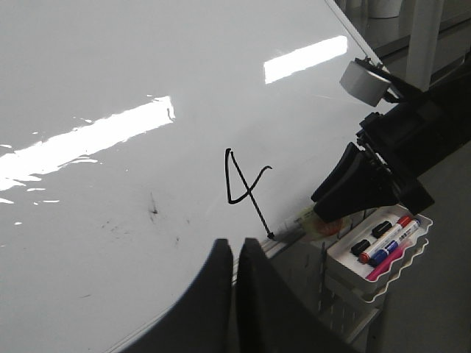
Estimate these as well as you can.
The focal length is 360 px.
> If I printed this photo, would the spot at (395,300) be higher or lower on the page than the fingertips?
lower
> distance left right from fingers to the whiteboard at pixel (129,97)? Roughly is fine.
11 cm left
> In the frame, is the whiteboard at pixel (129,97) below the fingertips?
no
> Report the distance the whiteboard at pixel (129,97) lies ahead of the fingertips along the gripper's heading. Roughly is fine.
29 cm
